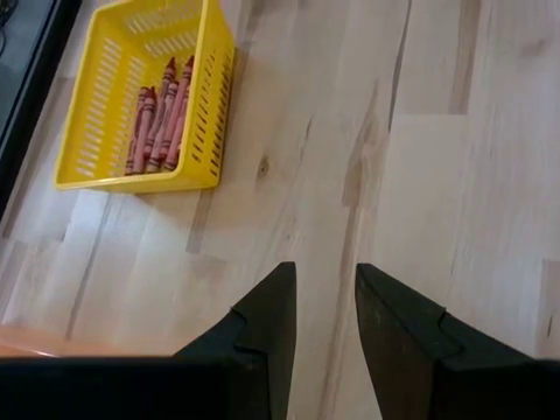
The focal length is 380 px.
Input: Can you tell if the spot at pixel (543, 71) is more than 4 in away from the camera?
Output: yep
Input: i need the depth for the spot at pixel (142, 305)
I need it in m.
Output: 0.279 m
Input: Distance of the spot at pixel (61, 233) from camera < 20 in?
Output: yep
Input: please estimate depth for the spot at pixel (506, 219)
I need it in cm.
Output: 19.6 cm
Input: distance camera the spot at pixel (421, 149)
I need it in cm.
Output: 22.5 cm
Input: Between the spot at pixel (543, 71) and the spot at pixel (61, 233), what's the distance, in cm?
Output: 37.8 cm
